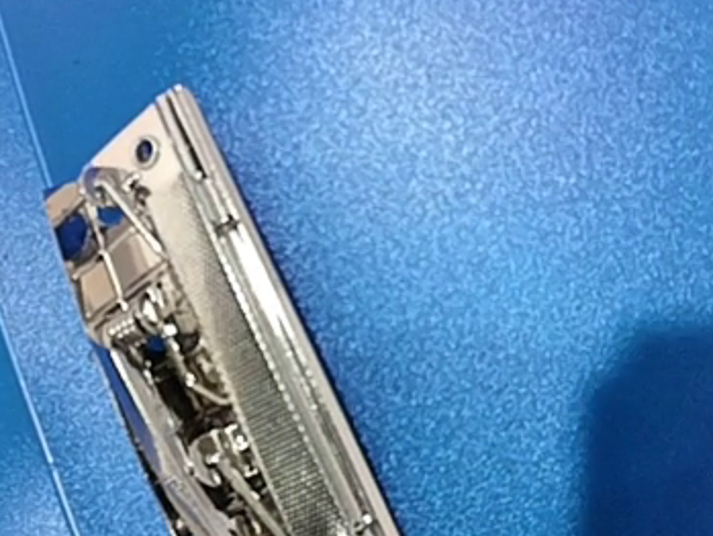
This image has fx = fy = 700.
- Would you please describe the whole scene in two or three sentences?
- A long, shiny metal device with a finely textured plate, bent wires and small levers lies at a slant on the left side of the view. The surface beneath it is bright blue with a speckled sheen, and a thin pale line runs along the left edge. A dark shadow falls across the lower right corner.
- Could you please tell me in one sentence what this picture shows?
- A shiny silver metal mechanism with a long textured plate and small levers lies on a speckled blue surface.
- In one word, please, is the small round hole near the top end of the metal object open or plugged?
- Open
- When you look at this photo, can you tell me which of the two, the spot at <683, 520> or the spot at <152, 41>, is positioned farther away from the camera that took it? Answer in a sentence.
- Comparing the spot at <683, 520> with the spot at <152, 41>, the object at greater depth is the spot at <152, 41>.
